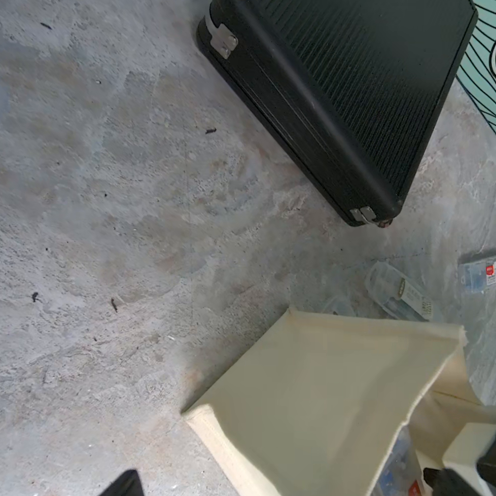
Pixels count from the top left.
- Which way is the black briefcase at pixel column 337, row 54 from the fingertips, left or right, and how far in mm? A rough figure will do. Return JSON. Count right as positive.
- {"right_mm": 38}
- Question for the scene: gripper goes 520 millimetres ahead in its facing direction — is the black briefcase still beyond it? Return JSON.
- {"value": false}
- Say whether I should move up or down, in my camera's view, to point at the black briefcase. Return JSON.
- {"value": "up"}
